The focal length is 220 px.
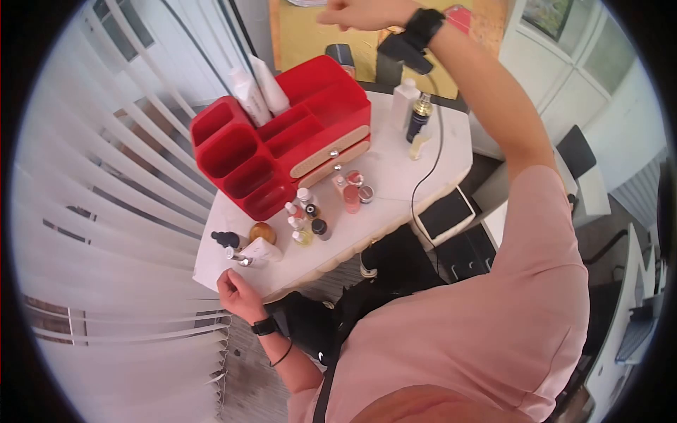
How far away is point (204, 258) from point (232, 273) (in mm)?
151

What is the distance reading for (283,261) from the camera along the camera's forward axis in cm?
48.5

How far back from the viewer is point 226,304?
15.20 inches

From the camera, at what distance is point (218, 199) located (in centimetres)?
51.8

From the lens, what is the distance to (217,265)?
1.641ft

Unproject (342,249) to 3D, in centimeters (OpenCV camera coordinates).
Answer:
(-0.4, 8.8, 49.2)

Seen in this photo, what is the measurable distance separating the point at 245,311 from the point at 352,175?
1.299 feet

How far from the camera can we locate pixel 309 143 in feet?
1.495

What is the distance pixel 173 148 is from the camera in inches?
22.16

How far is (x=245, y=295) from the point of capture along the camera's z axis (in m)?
0.405

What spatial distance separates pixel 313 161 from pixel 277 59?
71.4cm

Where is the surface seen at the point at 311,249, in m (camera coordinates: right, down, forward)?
(-0.075, 0.090, 0.491)

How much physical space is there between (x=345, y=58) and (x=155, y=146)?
0.803 meters

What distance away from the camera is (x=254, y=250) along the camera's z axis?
374mm

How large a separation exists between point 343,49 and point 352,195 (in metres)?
0.677

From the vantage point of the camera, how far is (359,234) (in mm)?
501

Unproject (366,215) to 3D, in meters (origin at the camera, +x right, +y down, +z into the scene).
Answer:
(0.053, 0.012, 0.504)
